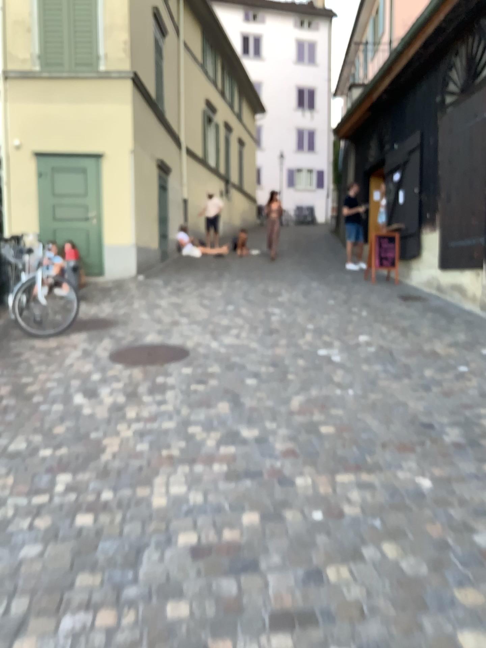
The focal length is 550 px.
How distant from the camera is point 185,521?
238 cm

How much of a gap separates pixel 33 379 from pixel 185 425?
1587 mm

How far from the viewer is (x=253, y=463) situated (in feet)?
9.66

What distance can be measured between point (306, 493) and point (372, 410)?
1.30 meters

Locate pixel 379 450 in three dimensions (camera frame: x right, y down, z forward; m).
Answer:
(0.78, 0.76, 3.12)

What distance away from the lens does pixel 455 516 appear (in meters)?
2.44

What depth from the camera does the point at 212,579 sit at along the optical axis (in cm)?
201

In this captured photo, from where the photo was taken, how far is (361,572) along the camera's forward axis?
2.06 m

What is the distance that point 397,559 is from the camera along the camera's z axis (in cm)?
214

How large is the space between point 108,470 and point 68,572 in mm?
814

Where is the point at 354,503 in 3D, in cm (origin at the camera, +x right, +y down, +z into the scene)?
(52, 87, 254)

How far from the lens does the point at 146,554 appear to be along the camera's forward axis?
85.0 inches

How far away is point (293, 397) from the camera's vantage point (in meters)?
4.02

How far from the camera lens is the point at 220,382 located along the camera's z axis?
4379 mm

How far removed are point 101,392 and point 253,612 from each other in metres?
2.54

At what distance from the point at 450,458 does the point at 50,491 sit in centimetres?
211

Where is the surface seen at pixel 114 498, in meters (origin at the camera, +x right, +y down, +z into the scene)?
(-0.60, 0.86, 2.58)
